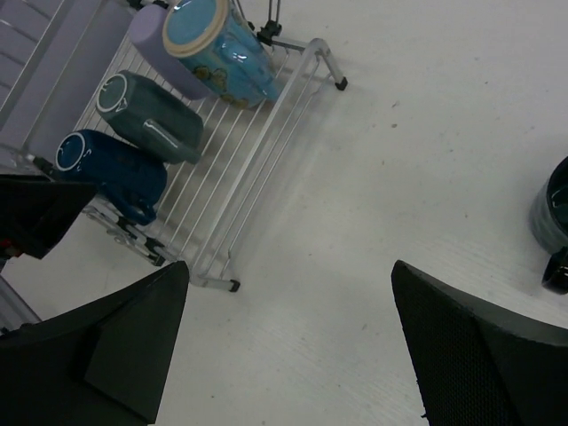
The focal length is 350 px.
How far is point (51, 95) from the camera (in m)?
0.567
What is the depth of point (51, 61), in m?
0.617
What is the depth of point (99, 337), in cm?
8.3
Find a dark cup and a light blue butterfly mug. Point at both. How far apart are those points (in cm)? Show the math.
Dark cup: pixel (130, 177), depth ≈ 41.7 cm
Light blue butterfly mug: pixel (206, 33), depth ≈ 33.9 cm
Difference in the image plane ≈ 17.2 cm
Depth difference = 41.7 - 33.9 = 7.8 cm
Distance = √(difference in the image plane² + depth difference²) = √(17.2² + 7.8²) = 18.9 cm
